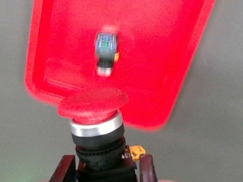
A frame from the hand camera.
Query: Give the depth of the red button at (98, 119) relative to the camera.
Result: 0.138 meters
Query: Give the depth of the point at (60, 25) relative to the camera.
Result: 0.439 meters
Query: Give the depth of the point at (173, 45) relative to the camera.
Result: 0.432 meters
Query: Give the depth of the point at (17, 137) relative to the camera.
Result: 0.549 meters
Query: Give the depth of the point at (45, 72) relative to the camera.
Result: 0.480 meters
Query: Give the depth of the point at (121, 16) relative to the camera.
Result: 0.422 meters
